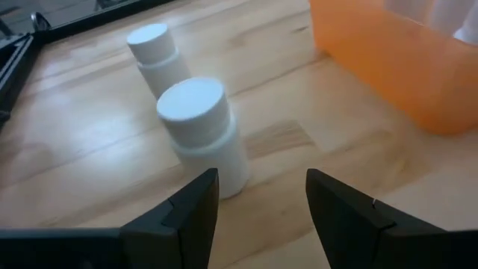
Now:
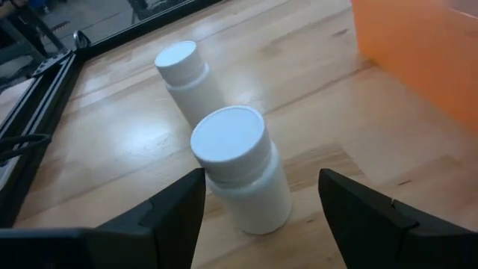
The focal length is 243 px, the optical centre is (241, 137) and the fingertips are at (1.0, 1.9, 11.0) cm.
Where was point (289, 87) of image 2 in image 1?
[252, 73]
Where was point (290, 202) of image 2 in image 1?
[248, 169]
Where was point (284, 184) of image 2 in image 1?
[243, 152]
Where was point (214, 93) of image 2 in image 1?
[183, 73]
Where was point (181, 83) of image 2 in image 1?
[152, 61]
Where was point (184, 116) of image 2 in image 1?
[153, 95]
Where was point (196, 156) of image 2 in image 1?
[160, 116]
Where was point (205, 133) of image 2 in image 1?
[170, 97]
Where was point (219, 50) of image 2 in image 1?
[186, 40]
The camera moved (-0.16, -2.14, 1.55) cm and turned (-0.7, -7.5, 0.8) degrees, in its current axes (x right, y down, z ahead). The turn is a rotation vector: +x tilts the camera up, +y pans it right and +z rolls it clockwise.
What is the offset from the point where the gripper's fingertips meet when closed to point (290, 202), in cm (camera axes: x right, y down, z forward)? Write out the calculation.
In image 1: (248, 169)
Lens distortion: small
Corrected for the turn = (248, 169) rotated by (0.7, 7.5, -0.8) degrees = (281, 166)
Parallax in y = 166 − 202 = -36 px
Pixels from centre = 166 − 137 = 29 px
Depth = (focal length × move down − pixels from centre × move ahead) ÷ parallax = (243 × (-2.14) − 29 × 1.55) ÷ (-36) = (-520.02 − 44.95) ÷ (-36) = -564.97 ÷ (-36) = 15.7 cm
Right of the camera = (x − centre x) × depth ÷ focal length = (290 − 241) × 15.7 ÷ 243 = 3.2 cm
Down from the camera = (y − centre y) × depth ÷ focal length = (202 − 137) × 15.7 ÷ 243 = 4.2 cm
From the fingertips = (right, down, depth) − fingertips = (3.2, 4.2, 15.7) − (1.0, 1.9, 11.0) = (2.2, 2.3, 4.7) cm
Would closing now pinch that exact spot? no
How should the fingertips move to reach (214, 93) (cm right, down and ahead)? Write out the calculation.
In image 1: (183, 73)
Lens distortion: small
Corrected for the turn = (183, 73) rotated by (0.7, 7.5, -0.8) degrees = (215, 72)
Parallax in y = 72 − 93 = -21 px
Pixels from centre = 72 − 137 = -65 px
Depth = (focal length × move down − pixels from centre × move ahead) ÷ parallax = (243 × (-2.14) − (-65) × 1.55) ÷ (-21) = (-520.02 − (-100.75)) ÷ (-21) = -419.27 ÷ (-21) = 20.0 cm
Right of the camera = (x − centre x) × depth ÷ focal length = (214 − 241) × 20.0 ÷ 243 = -2.2 cm
Down from the camera = (y − centre y) × depth ÷ focal length = (93 − 137) × 20.0 ÷ 243 = -3.6 cm
From the fingertips = (right, down, depth) − fingertips = (-2.2, -3.6, 20.0) − (1.0, 1.9, 11.0) = (-3.2, -5.5, 9.0) cm
Would closing now pinch that exact spot? no
